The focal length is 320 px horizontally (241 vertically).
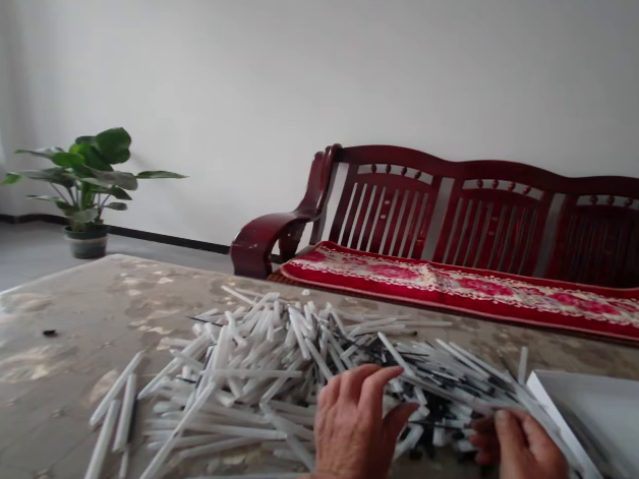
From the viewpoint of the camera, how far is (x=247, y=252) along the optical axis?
1.050 m

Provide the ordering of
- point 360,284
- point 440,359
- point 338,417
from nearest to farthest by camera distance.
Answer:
point 338,417
point 440,359
point 360,284

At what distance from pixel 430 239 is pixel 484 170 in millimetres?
478

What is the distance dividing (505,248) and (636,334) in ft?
1.997

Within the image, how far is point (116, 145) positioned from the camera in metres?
1.632

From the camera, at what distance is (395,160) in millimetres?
1373

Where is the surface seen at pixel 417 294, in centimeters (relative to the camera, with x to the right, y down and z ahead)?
(31.3, 23.3, 99.6)

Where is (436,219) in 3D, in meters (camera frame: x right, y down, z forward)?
(0.539, -0.117, 1.392)

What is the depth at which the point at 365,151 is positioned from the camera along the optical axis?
54.54 inches

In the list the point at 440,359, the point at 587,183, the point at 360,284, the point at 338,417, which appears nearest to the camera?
the point at 338,417

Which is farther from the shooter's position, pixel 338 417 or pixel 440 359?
pixel 440 359

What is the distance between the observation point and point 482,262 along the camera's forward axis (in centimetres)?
137.9

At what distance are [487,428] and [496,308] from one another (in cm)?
69.9

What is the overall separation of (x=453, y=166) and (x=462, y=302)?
31.94 inches

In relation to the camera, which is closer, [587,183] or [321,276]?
[321,276]

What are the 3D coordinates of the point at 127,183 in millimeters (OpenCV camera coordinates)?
(-849, -347, 1615)

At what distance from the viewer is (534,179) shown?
1269mm

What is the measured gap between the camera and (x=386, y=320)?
2.082 feet

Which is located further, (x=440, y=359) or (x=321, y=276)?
(x=321, y=276)

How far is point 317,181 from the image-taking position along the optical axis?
1485mm

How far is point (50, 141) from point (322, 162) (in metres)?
1.572

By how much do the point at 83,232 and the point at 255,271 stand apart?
133.1 cm

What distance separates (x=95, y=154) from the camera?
1785mm
